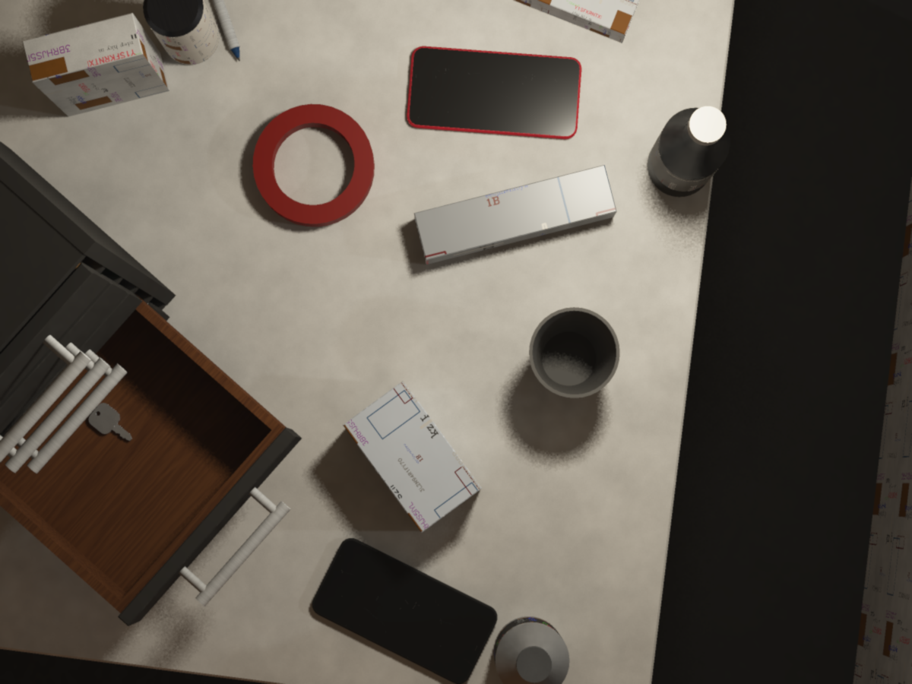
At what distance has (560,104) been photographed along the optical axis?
79.87 inches

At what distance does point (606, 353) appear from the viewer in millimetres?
1969

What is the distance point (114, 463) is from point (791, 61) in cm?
128.4

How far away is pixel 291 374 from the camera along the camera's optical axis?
6.630 ft

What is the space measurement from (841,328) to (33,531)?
131.4 centimetres

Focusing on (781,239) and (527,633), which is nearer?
(527,633)

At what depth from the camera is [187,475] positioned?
191.2cm

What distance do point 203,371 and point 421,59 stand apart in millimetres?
363

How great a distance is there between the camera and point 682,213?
6.661 ft

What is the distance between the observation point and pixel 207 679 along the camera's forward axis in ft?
9.195

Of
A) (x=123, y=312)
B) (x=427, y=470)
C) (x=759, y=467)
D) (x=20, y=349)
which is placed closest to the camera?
(x=20, y=349)

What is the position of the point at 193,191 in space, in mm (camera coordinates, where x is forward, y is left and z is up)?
(2032, 244, 139)

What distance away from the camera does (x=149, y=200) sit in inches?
79.98

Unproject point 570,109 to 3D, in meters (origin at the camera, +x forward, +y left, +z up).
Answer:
(2.028, -0.106, 0.216)

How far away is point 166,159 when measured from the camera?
203.4 cm

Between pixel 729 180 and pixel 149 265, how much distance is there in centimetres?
104.7

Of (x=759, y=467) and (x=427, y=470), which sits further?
(x=759, y=467)
